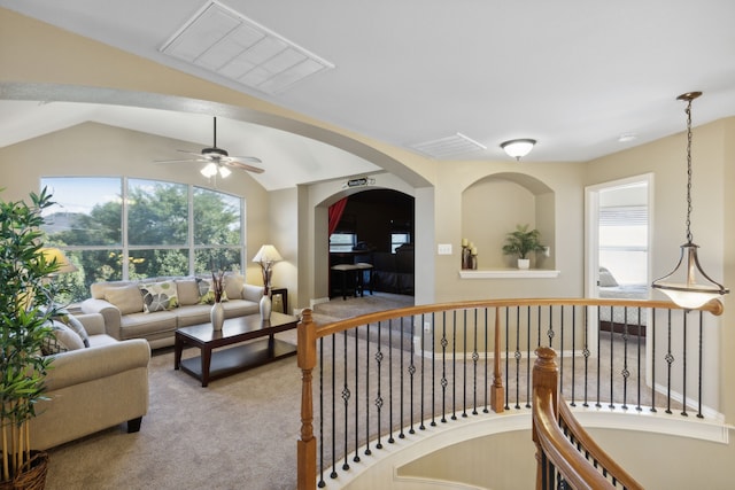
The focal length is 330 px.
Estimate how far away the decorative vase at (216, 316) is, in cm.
358.0
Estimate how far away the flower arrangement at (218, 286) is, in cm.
355.6
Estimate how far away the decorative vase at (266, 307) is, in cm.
401.6
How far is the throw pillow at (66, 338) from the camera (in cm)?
238.9
